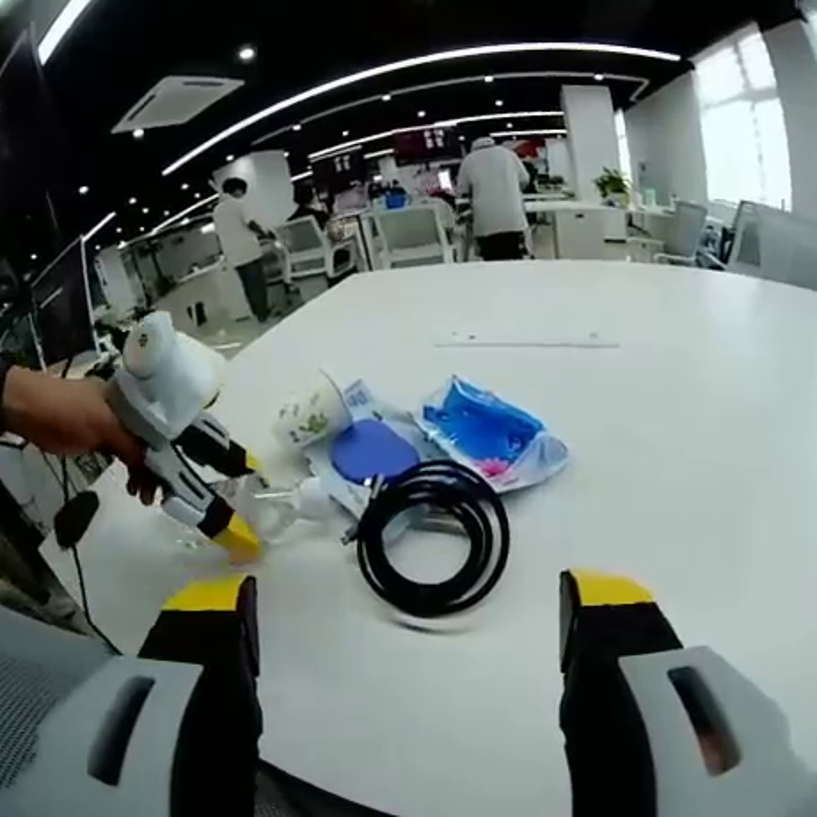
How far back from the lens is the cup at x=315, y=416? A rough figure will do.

38 cm

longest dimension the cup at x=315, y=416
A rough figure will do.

8 cm

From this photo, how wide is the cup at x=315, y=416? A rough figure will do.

6 cm

